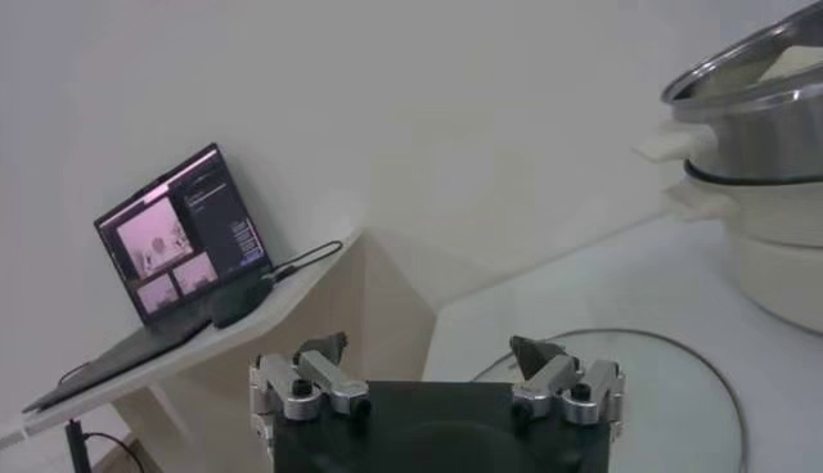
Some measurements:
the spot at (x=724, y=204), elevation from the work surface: 0.132 metres
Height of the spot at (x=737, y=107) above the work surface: 0.212 metres
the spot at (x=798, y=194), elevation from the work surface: 0.142 metres
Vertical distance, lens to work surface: 0.318 metres
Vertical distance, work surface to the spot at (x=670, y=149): 0.194 metres
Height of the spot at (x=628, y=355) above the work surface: 0.000 metres
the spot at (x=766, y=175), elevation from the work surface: 0.157 metres
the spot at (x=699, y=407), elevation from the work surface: 0.000 metres
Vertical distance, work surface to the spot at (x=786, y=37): 0.207 metres
